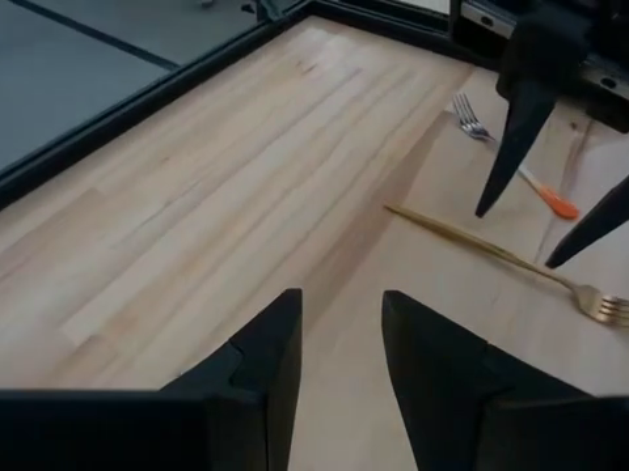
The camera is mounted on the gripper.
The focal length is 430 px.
The point at (302, 391) is how far from the camera?
A. 18.0 inches B. 10.4 inches
=> B. 10.4 inches
What is the Euclidean distance between the point at (302, 391) and the orange-handled fork @ (557, 203)?
A. 7.7 inches B. 11.0 inches
=> B. 11.0 inches
Range to the orange-handled fork @ (557, 203)?
A. 8.7 inches B. 14.8 inches C. 5.2 inches
=> B. 14.8 inches
Give me the direct distance from the point at (51, 267) to the point at (539, 73).
A. 13.2 inches B. 28.1 inches
=> A. 13.2 inches
How much distance separates the camera from the point at (395, 224)?
A. 8.3 inches B. 14.0 inches C. 23.9 inches D. 4.9 inches
=> B. 14.0 inches
Which is the more distant of the point at (568, 148) and the point at (51, 267)?
A. the point at (568, 148) B. the point at (51, 267)
=> A. the point at (568, 148)
